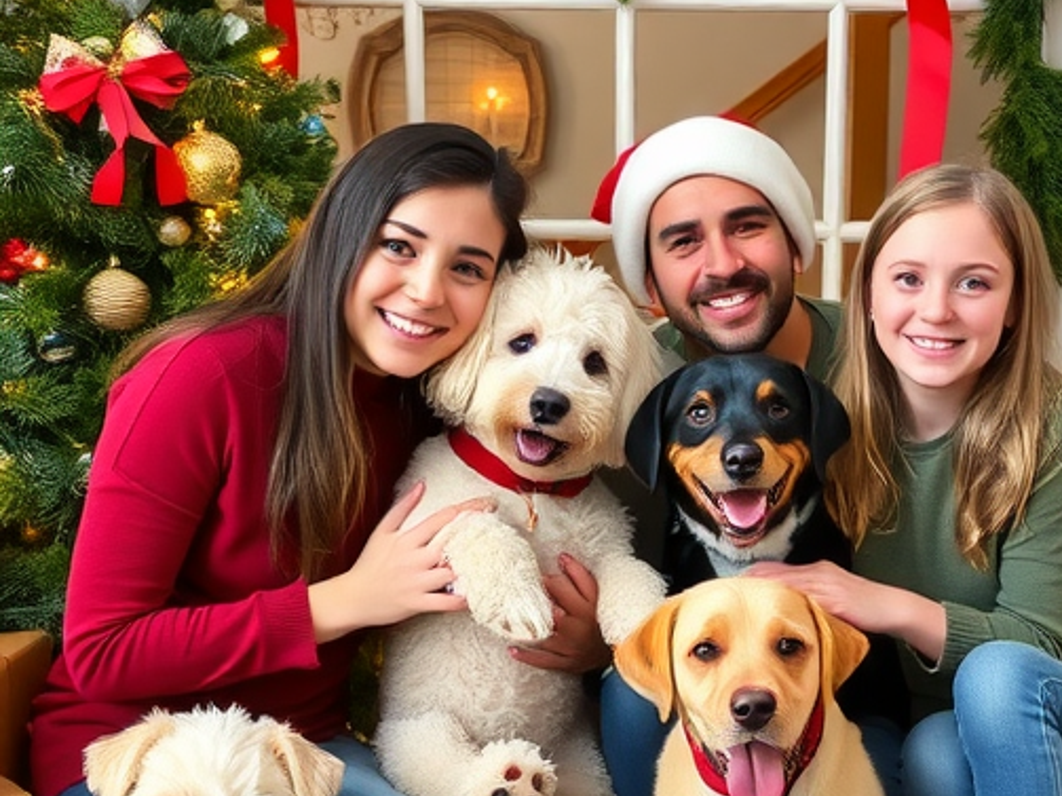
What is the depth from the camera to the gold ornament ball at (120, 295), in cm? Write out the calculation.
Edges: (89, 279), (144, 323)
Actual span across the line of sight ≈ 10.7 cm
Span in the image = √((144 - 89)² + (323 - 279)²) = 70 px
Focal length ≈ 1580 px
Distance from the camera = focal length × actual span / span in the image = 1580 × 10.7 / 70 = 241.5 cm
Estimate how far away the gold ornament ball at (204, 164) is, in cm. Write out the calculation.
Edges: (202, 122), (202, 207)
Actual span across the line of sight ≈ 12.8 cm
Span in the image = 207 - 122 = 85 px
Distance from the camera = focal length × actual span / span in the image = 1580 × 12.8 / 85 = 237.9 cm
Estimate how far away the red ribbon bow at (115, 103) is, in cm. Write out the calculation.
Edges: (121, 48), (121, 204)
Actual span across the line of sight ≈ 23.0 cm
Span in the image = 204 - 48 = 156 px
Distance from the camera = focal length × actual span / span in the image = 1580 × 23.0 / 156 = 232.9 cm
